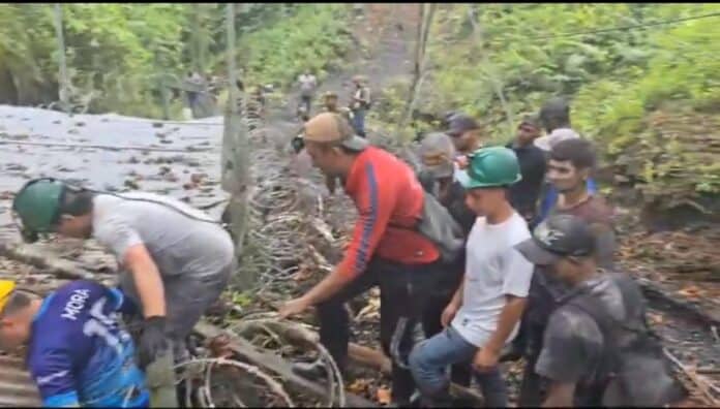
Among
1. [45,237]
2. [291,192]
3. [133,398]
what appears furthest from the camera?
[291,192]

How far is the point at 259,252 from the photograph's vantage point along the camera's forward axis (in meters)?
7.11

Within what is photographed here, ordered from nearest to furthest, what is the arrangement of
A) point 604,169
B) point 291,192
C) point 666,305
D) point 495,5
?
point 666,305, point 291,192, point 604,169, point 495,5

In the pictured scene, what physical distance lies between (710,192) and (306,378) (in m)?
6.37

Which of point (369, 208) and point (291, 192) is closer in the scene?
point (369, 208)

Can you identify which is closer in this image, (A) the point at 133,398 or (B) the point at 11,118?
(A) the point at 133,398

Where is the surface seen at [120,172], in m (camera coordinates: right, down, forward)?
(-2.43, -0.32, 9.87)

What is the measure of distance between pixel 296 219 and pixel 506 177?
4.18 metres

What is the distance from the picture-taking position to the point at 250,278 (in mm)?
6840

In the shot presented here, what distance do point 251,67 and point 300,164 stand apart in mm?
14876

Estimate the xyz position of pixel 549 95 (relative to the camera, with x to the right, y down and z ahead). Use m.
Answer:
(3.38, -1.94, 17.33)

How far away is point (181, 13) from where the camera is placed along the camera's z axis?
26656 mm

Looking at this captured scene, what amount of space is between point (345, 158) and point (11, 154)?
675cm

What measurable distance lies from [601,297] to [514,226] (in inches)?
25.9

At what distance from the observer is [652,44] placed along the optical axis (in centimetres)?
1777

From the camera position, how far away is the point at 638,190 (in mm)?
10859

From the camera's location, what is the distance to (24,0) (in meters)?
21.2

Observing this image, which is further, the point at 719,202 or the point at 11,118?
the point at 11,118

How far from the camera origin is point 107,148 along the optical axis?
36.8 feet

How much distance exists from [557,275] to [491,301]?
570 mm

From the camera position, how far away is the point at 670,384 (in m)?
3.74

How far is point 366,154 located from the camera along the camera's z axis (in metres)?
4.65

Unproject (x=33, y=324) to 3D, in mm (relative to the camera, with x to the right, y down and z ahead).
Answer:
(-1297, 479, 3869)
